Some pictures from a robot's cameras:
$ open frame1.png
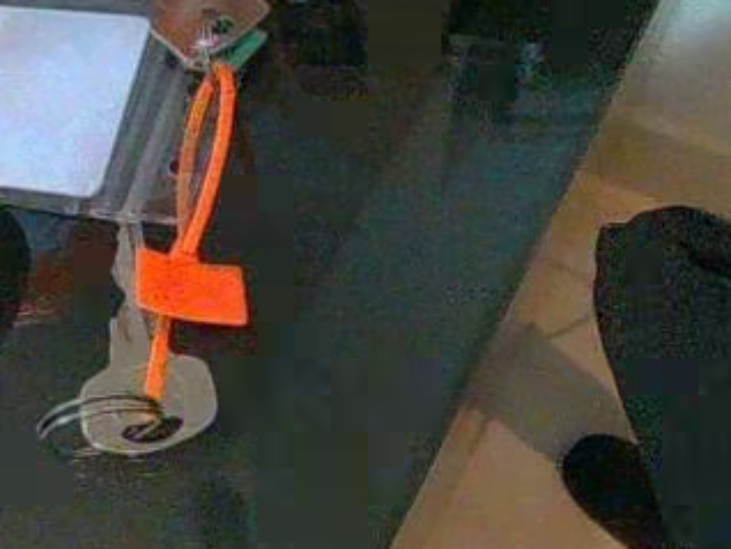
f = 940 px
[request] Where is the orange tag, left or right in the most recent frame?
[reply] left
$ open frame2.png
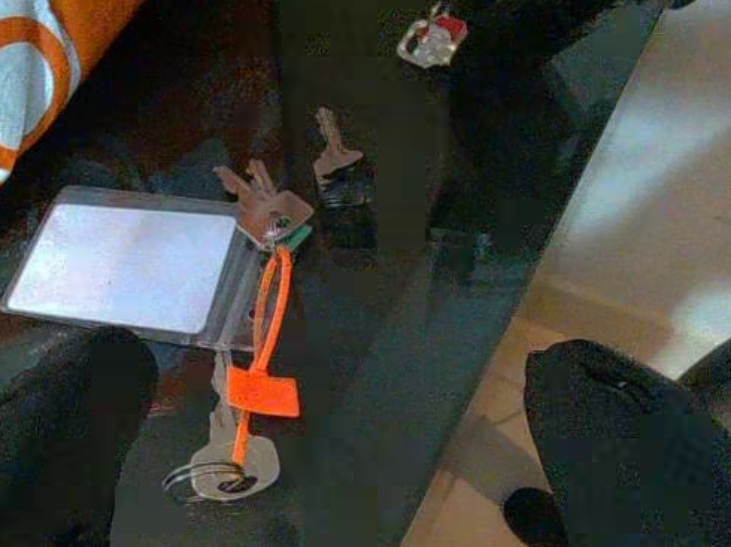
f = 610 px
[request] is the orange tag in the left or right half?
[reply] left
